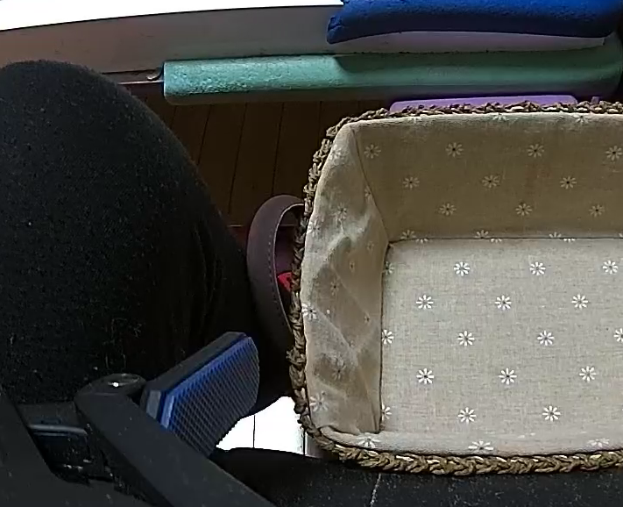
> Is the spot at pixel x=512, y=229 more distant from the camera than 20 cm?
Yes
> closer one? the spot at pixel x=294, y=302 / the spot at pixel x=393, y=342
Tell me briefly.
That would be the spot at pixel x=294, y=302.
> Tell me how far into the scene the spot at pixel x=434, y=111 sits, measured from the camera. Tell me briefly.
34 cm.
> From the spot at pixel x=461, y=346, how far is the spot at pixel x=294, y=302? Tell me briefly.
roughly 11 cm
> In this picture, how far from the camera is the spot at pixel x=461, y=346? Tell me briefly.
Depth: 36 cm.
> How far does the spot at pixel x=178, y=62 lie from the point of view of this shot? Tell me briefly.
49 cm from the camera.
